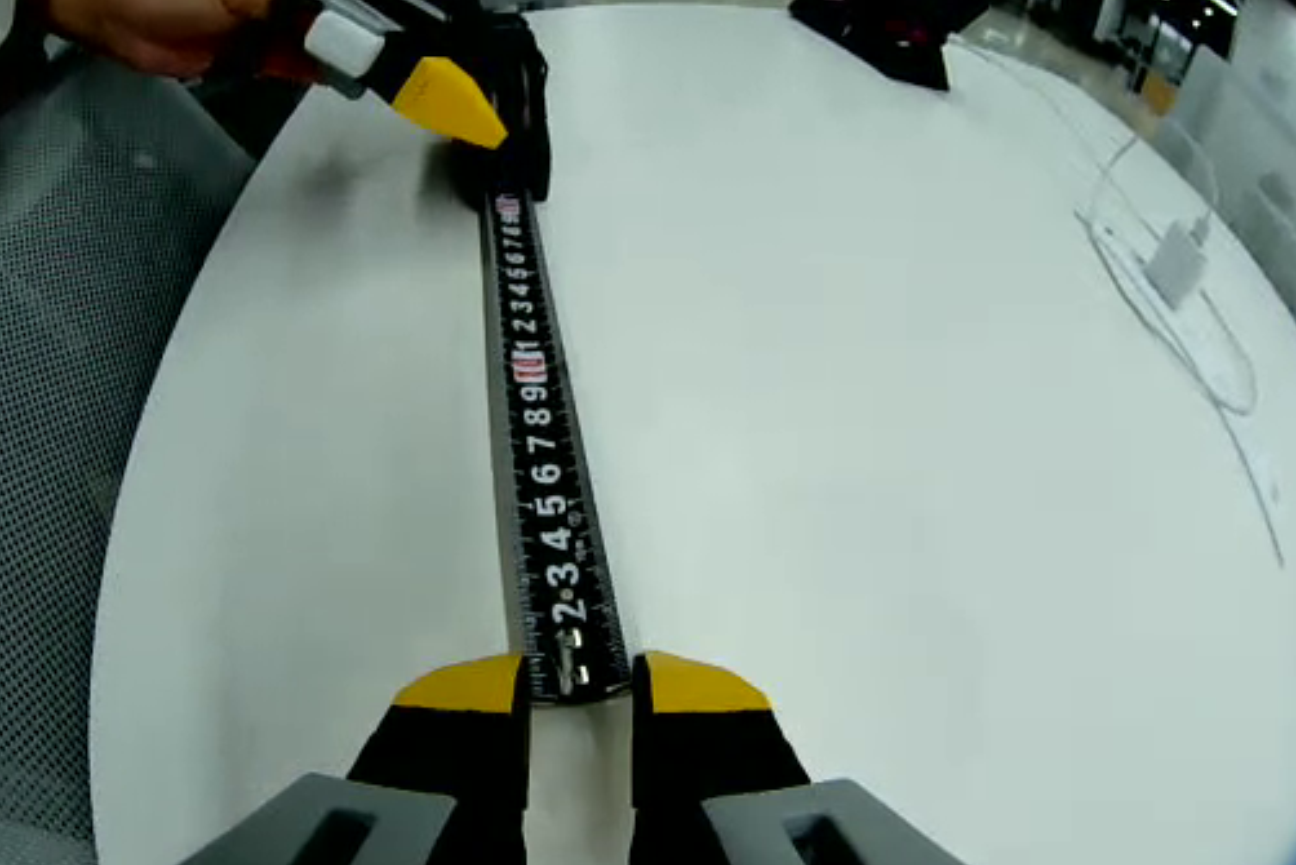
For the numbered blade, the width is 25 millimeters.
